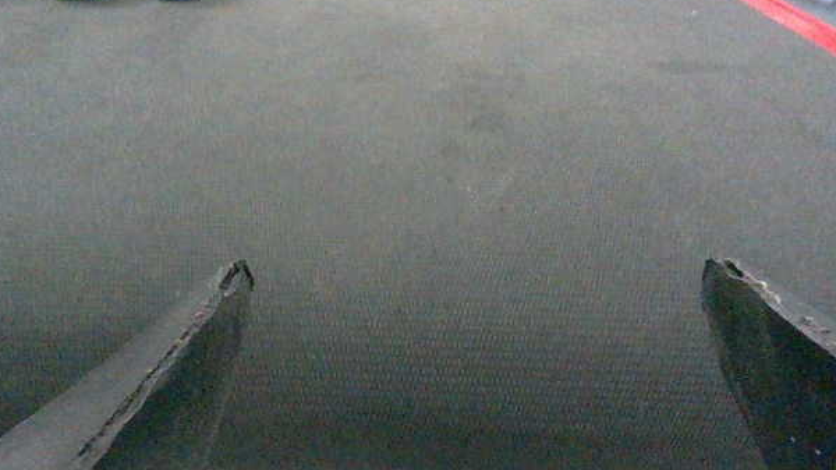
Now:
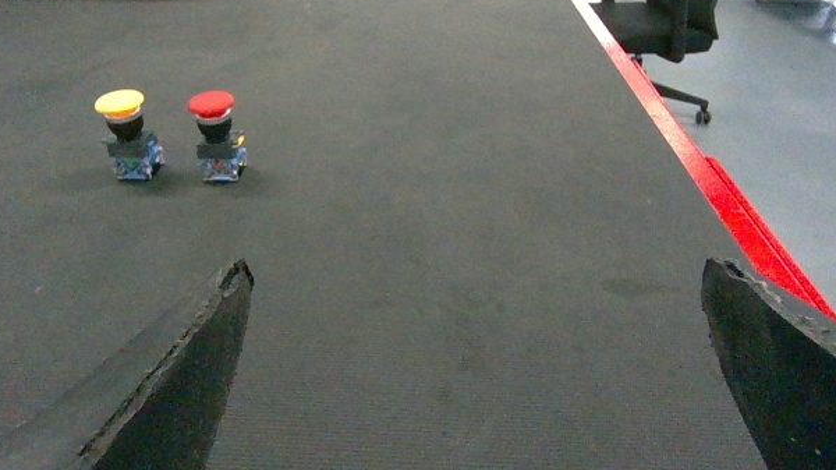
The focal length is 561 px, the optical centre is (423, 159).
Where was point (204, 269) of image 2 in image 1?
[146, 54]
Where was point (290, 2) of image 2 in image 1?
out of view
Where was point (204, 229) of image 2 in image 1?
[153, 28]
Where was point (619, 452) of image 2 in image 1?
[695, 191]
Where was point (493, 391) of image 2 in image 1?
[517, 140]
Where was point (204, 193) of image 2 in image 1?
[158, 6]
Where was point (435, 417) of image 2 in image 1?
[438, 161]
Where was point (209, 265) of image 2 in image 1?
[154, 51]
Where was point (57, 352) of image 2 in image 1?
out of view
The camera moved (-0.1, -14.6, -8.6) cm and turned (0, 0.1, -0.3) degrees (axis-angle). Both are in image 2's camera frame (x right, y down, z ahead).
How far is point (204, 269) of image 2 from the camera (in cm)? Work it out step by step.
Same point in image 1: (146, 54)
Lens distortion: small
Without the rotation = (146, 54) rotated by (0, -0.1, 0.3) degrees = (145, 52)
Parallax in y = 52 - 269 = -217 px
Pixels from centre = 52 - 159 = -107 px
Depth = (focal length * move down - pixels from centre * move ahead) / parallax = (561 * (-14.6) - (-107) * (-8.6)) / (-217) = (-8190.6 - 920.2) / (-217) = -9110.8 / (-217) = 42.0 cm
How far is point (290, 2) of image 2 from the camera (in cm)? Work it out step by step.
Same point in image 1: out of view, so can't triangulate
Depth by eye ~ 103.1 cm
